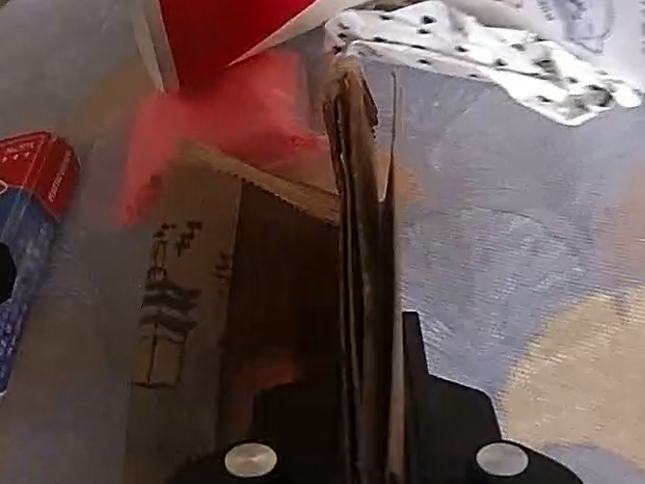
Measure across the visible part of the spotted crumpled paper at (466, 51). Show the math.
Physical span ~ 8.4 cm
Edges: (345, 13), (637, 106)
Apparent span = sqrt((637 - 345)**2 + (106 - 13)**2) = 306 px
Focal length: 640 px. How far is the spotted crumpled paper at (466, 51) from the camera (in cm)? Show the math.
Distance from the camera = focal length * physical span / apparent span = 640 * 8.4 / 306 = 17.6 cm
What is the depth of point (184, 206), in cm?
16.5
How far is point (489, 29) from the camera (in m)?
0.164
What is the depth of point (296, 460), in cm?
7.9
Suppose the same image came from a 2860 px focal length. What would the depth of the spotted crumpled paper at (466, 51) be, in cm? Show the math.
Distance from the camera = focal length * physical span / apparent span = 2860 * 8.4 / 306 = 78.5 cm
